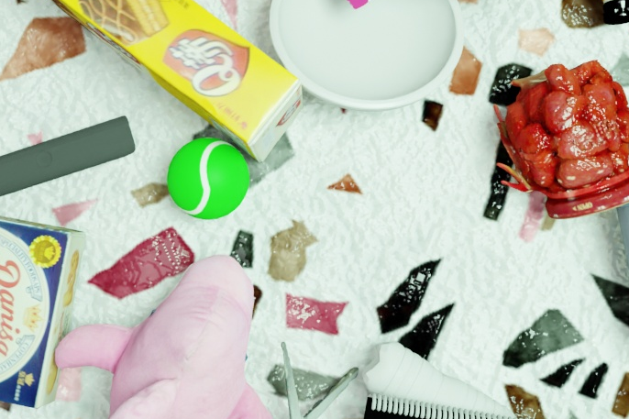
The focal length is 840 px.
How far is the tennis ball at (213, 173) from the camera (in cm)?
66.6
